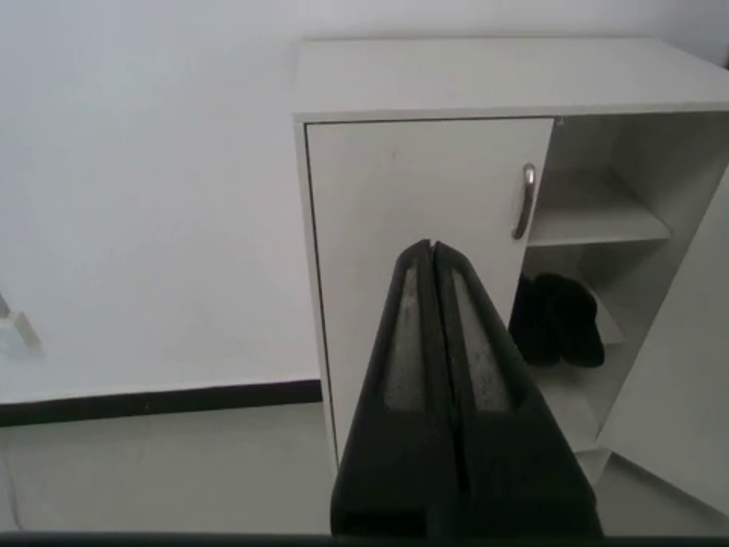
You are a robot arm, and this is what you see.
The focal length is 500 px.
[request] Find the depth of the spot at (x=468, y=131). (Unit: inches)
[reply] 19
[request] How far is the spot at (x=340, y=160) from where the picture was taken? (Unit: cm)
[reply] 49
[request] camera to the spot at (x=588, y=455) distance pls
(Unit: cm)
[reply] 97
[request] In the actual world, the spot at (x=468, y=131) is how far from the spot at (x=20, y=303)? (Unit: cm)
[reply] 89
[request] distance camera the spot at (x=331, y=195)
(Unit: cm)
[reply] 51
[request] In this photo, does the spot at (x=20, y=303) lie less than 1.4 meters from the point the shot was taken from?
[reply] Yes.
